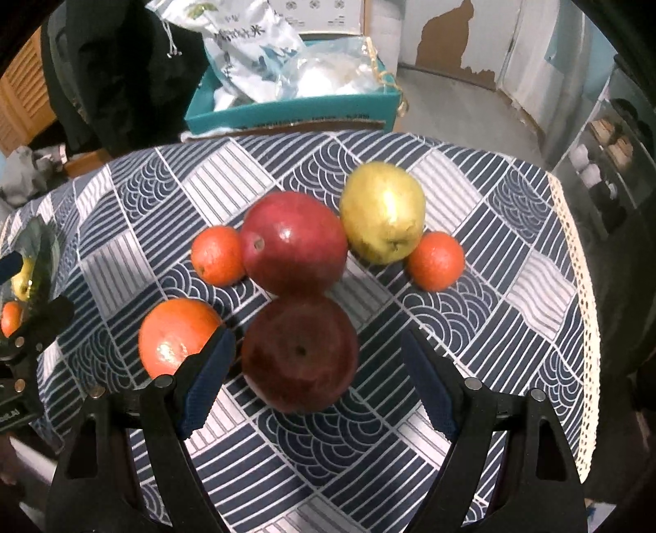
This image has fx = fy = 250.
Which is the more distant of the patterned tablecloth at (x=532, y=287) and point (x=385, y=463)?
patterned tablecloth at (x=532, y=287)
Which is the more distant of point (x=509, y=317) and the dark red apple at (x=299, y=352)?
point (x=509, y=317)
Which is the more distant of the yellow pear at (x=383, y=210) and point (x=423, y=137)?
point (x=423, y=137)
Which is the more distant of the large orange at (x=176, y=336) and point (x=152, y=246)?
point (x=152, y=246)
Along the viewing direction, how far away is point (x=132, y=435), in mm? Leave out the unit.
136
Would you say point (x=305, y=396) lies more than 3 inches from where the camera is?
Yes.
